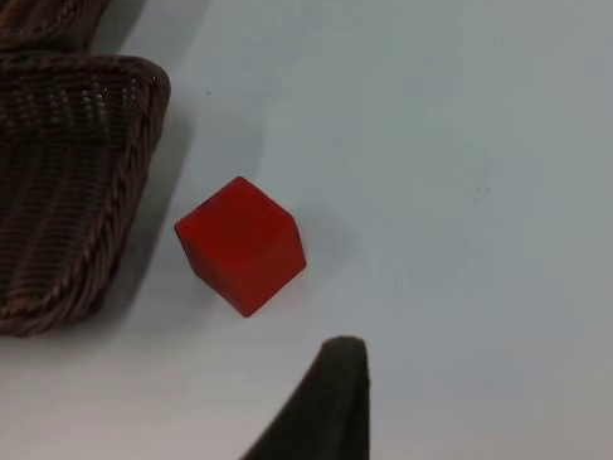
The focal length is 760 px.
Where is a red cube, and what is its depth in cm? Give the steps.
Pixel: (242, 245)
Edges: (205, 202), (281, 288)
Span in pixels = sqrt((281 - 205)^2 + (288 - 202)^2) = 115 px
Actual span: about 6.6 cm
Depth = focal length * actual span / span in pixels = 760 * 6.6 / 115 = 43.6 cm
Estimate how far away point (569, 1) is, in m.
0.611
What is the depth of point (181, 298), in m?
0.450
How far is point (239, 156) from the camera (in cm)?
51.9
